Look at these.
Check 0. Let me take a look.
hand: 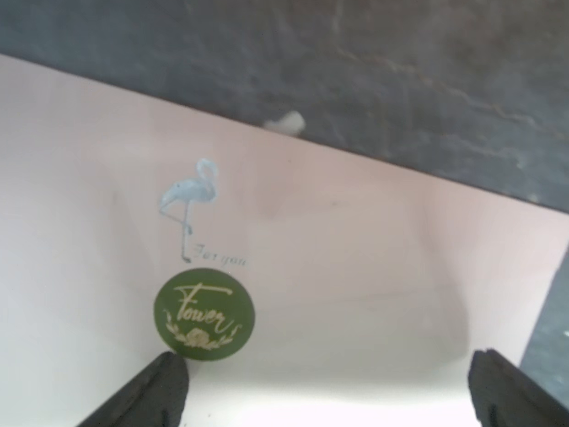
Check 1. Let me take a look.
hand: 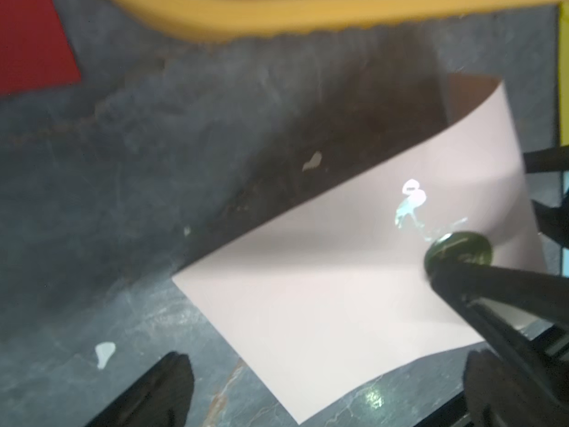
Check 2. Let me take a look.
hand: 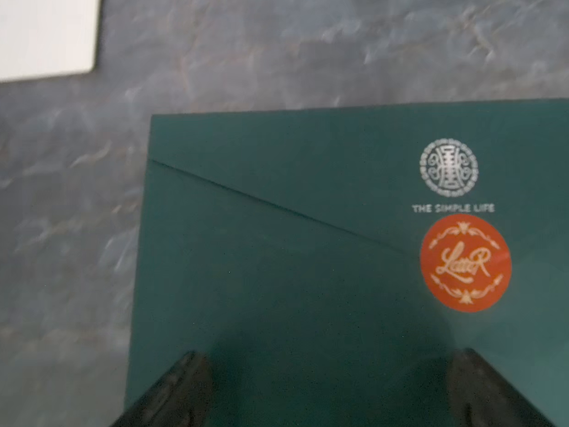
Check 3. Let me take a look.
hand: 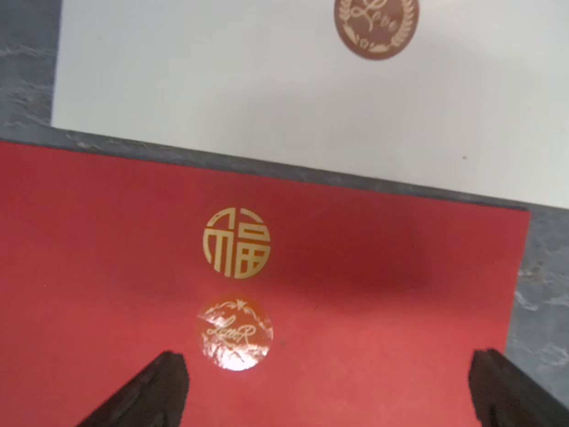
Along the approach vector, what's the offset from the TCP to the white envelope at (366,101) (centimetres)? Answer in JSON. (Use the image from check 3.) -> {"answer_cm": 5.1}
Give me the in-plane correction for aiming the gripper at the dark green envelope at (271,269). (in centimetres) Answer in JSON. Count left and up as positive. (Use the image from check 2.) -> {"left_cm": 1.8, "up_cm": 2.1}
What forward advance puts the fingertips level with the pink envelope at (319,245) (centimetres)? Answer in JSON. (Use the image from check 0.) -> {"answer_cm": 1.4}
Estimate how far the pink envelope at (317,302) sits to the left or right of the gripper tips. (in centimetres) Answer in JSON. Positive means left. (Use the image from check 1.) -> {"left_cm": 0.4}
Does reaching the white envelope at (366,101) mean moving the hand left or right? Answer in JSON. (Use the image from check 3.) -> {"answer": "right"}
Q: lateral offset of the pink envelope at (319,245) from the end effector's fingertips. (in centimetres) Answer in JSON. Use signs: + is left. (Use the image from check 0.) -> {"left_cm": 0.2}
